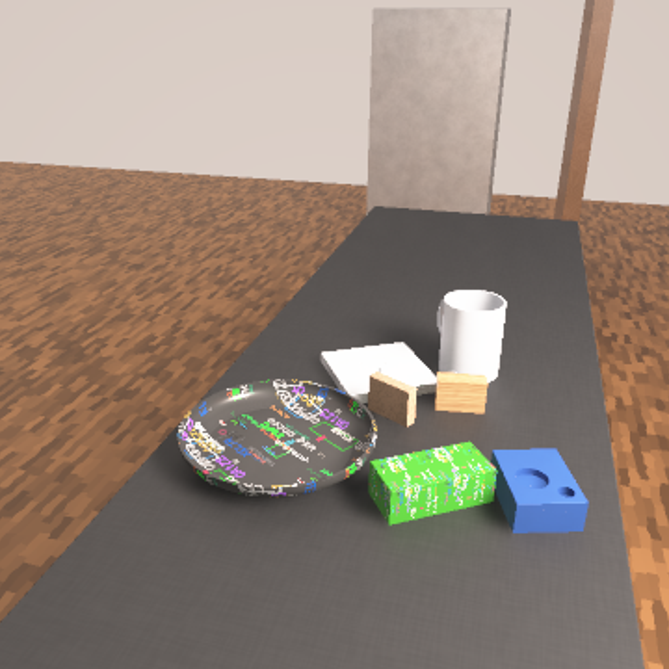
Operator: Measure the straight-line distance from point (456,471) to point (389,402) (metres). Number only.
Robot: 0.178
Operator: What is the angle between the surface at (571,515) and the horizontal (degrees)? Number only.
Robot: 90
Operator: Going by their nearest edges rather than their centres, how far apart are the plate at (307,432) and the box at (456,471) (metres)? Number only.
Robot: 0.017
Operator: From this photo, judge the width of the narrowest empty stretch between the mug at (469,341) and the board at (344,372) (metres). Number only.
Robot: 0.023
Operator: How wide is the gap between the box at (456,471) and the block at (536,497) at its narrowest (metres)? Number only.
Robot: 0.007
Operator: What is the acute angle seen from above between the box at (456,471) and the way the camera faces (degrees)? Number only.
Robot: 70
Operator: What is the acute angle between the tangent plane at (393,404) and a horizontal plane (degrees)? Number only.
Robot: 90
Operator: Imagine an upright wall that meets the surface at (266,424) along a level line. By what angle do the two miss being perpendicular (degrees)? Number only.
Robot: 0
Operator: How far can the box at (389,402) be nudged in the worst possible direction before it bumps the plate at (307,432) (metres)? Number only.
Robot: 0.028
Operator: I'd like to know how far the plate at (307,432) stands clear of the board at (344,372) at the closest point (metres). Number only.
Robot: 0.021
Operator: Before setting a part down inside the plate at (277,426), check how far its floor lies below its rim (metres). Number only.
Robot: 0.026
